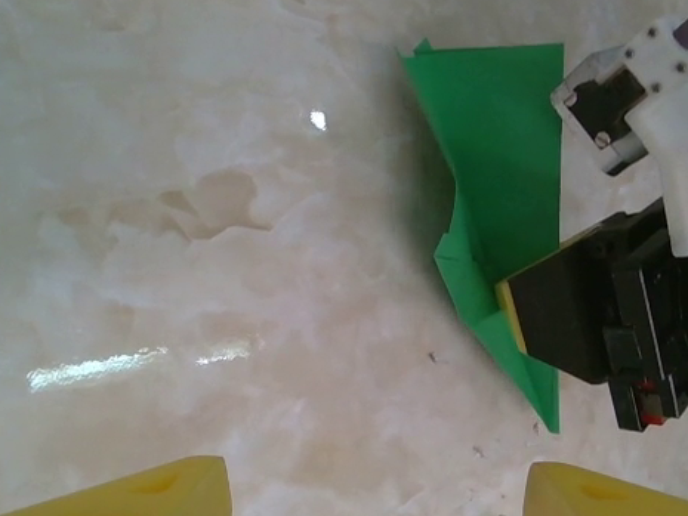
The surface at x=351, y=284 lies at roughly 267 millimetres from the camera.
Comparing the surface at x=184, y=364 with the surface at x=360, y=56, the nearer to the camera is the surface at x=184, y=364.
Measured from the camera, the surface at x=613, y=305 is 205 millimetres away.
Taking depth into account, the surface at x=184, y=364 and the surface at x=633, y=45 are 191 millimetres apart.
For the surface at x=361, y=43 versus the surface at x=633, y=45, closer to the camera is the surface at x=633, y=45.
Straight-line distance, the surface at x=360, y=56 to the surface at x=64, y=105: 138 millimetres.
